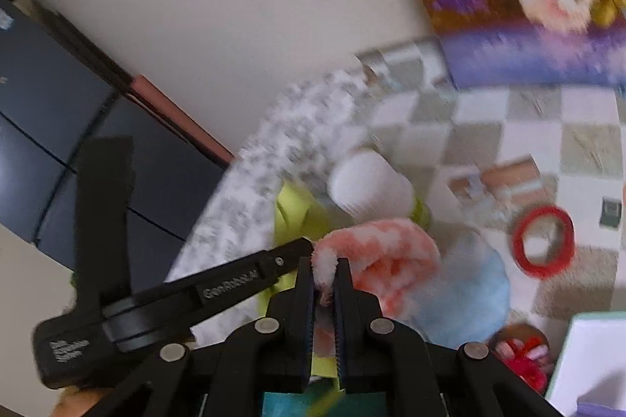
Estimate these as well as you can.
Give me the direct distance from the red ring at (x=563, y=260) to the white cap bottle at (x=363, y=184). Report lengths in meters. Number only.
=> 0.17
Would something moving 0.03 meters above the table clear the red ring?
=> Yes.
